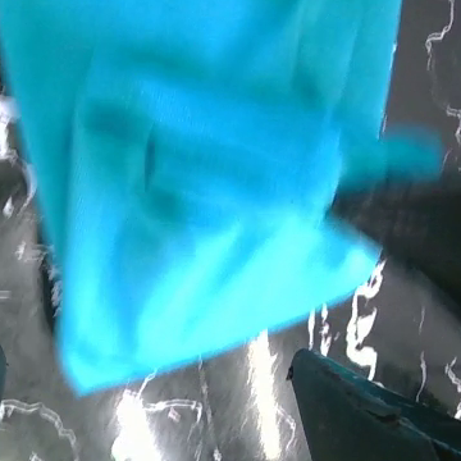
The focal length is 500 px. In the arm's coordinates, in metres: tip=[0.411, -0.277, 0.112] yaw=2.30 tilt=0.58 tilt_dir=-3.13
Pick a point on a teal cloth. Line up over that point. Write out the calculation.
Teal cloth: pixel (201, 113)
Spot straight below the gripper: (80, 264)
Gap right in the image: about 0.054 m
Gap up in the image: about 0.059 m
Image right, in the arm's axes = (cos(yaw), sin(yaw)) = (cos(2.30), sin(2.30)) = (-0.666, 0.746)
Image up, in the arm's axes = (-sin(yaw), cos(yaw)) = (-0.746, -0.666)
Move = gap right * image right + gap up * image up = 0.054 * (-0.666, 0.746) + 0.059 * (-0.746, -0.666) = (-0.080, 0.001) m
Goal = tip + move = (0.411, -0.277) + (-0.080, 0.001) = (0.331, -0.276) m
Distance to move = sqrt((-0.080)^2 + 0.001^2) = 0.080 m
Lined up before the move (within 0.02 m)? 0.080 >= 0.02, so no
